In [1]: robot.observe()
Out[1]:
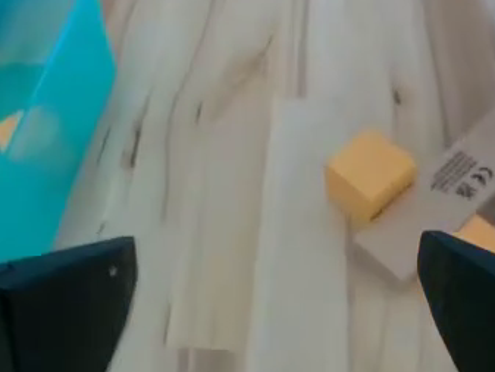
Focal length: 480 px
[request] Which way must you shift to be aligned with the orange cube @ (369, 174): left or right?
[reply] Right.
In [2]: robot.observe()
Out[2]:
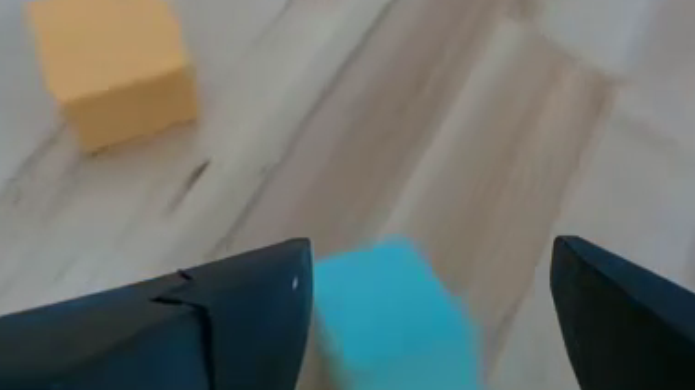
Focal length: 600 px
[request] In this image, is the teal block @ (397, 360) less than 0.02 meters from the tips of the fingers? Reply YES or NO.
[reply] NO.
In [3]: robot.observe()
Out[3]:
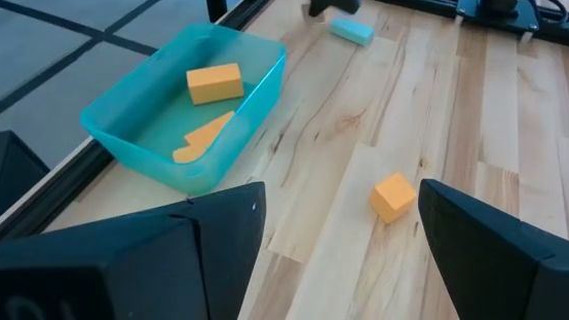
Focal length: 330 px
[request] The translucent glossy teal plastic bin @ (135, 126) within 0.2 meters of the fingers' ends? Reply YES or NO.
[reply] NO.
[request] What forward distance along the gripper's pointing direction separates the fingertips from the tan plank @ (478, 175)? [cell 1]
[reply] 0.129 meters.
